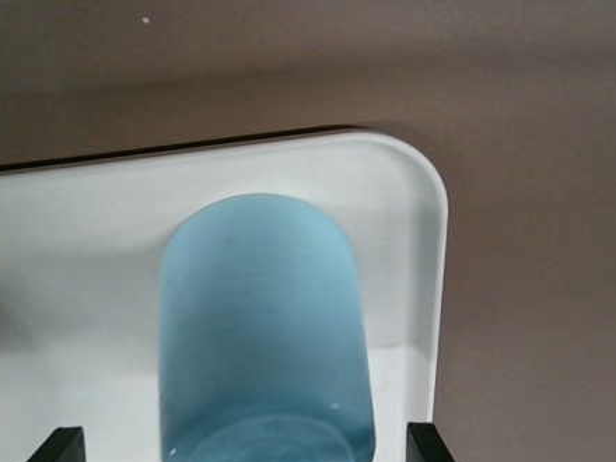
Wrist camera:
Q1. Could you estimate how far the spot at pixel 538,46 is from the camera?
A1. 7.1 inches

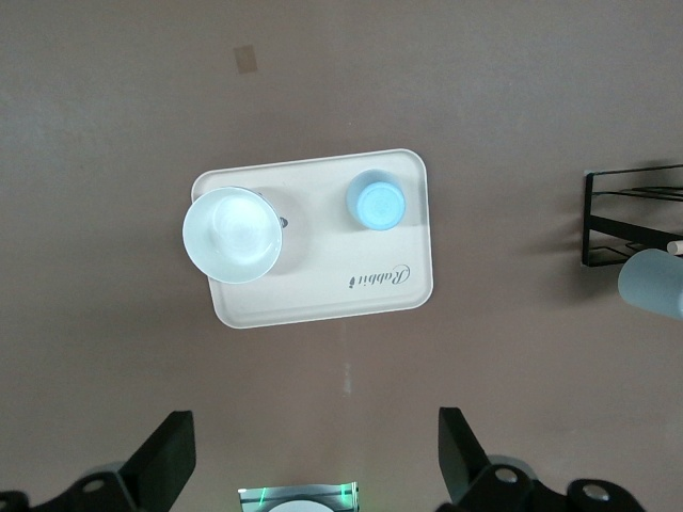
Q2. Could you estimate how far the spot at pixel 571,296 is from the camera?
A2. 23.6 inches

